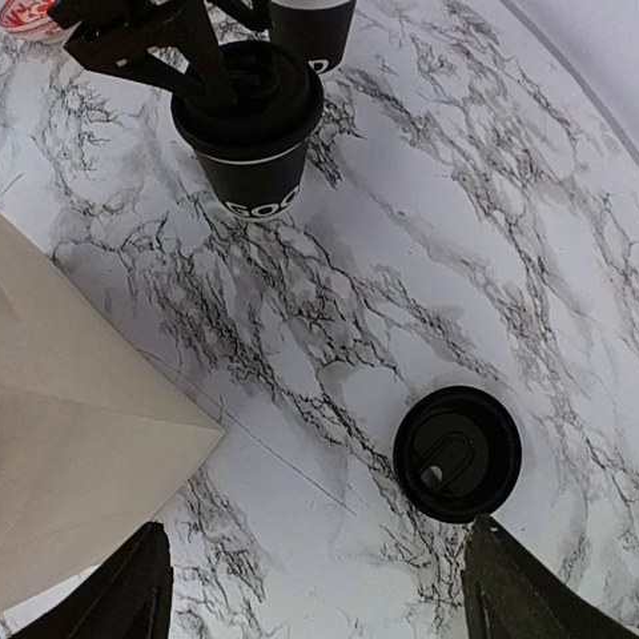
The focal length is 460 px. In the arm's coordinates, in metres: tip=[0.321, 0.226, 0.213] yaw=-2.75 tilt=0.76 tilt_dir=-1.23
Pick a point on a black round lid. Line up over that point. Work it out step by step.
Black round lid: at (455, 449)
Going straight down, the gripper lands at: (301, 489)
Gap right in the image ~ 0.104 m
Gap up in the image ~ 0.023 m
Image right, in the arm's axes = (cos(yaw), sin(yaw)) = (cos(-2.75), sin(-2.75)) = (-0.924, -0.382)
Image up, in the arm's axes = (-sin(yaw), cos(yaw)) = (0.382, -0.924)
Move = gap right * image right + gap up * image up = 0.104 * (-0.924, -0.382) + 0.023 * (0.382, -0.924) = (-0.087, -0.061) m
Goal = tip + move = (0.321, 0.226) + (-0.087, -0.061) = (0.234, 0.165) m
Length of the move = sqrt((-0.087)**2 + (-0.061)**2) = 0.106 m
Lined up already (within 0.02 m)? 0.106 >= 0.02, so no
